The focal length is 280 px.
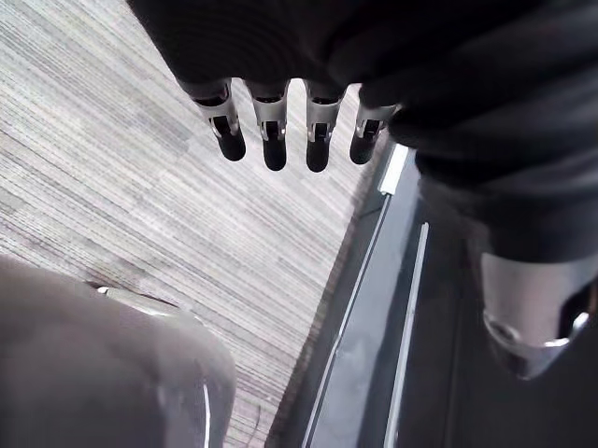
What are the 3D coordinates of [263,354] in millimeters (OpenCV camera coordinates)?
(-94, 253, 593)

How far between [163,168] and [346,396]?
566 millimetres

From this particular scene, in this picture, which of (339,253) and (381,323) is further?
(339,253)

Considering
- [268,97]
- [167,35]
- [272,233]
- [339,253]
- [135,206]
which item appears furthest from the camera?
[339,253]

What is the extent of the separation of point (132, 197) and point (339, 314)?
467mm

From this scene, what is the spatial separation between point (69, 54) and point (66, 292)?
0.684 metres

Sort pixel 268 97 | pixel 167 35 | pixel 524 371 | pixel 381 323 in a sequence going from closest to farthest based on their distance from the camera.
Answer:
pixel 167 35 → pixel 524 371 → pixel 268 97 → pixel 381 323

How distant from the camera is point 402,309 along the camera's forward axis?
25.70 inches

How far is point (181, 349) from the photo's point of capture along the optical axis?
0.504 feet

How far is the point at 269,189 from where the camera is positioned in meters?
0.711

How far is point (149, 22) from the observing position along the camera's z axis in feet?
0.221

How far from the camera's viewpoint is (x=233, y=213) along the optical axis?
0.642m

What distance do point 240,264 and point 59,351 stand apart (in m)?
0.544

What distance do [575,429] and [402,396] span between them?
0.288 metres

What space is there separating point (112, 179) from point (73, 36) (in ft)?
0.997

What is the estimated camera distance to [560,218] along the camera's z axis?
6.1 centimetres

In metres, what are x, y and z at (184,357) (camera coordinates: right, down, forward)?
(-0.066, 0.066, 0.152)

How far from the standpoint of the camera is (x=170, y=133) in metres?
0.609

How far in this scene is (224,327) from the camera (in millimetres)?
568

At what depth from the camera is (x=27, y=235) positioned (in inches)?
17.49

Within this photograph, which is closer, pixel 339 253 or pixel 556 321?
pixel 556 321

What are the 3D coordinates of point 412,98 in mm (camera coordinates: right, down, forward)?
(22, -29, 62)
